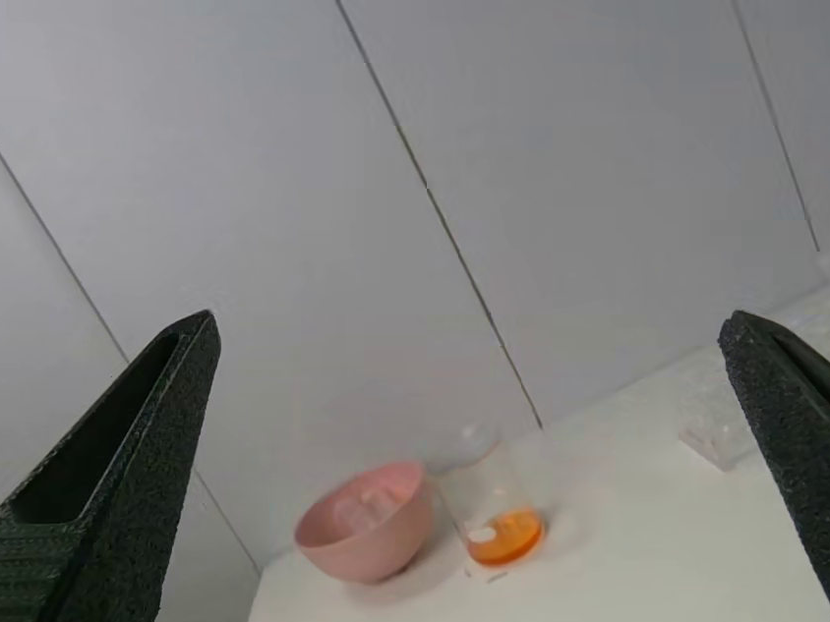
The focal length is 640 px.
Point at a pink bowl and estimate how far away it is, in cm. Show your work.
Position in the image: (359, 556)
Opposite edges: (313, 564), (428, 490)
Apparent size = sqrt((428 - 313)^2 + (564 - 490)^2) = 137 px
Physical size ≈ 13.0 cm
Depth = focal length * physical size / apparent size = 640 * 13.0 / 137 = 60.7 cm
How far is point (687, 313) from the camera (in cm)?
76.9
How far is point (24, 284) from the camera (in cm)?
71.2
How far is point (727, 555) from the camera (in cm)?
44.7
